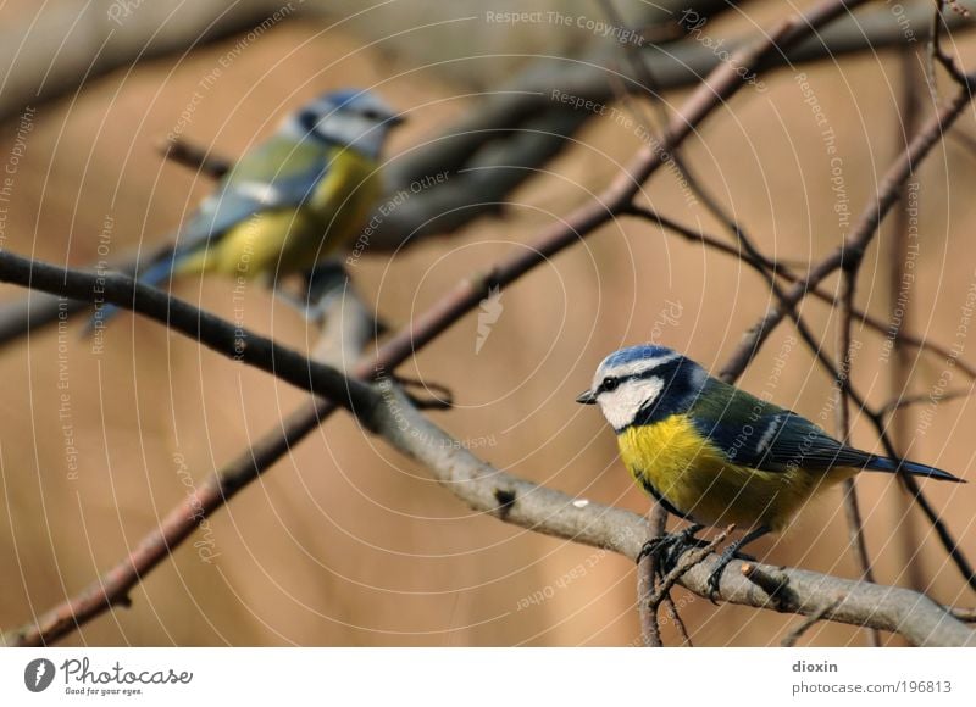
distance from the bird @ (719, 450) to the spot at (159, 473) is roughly 17.7 centimeters
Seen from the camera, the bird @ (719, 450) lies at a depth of 42.1 centimeters.
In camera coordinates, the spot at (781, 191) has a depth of 50.1 centimeters.
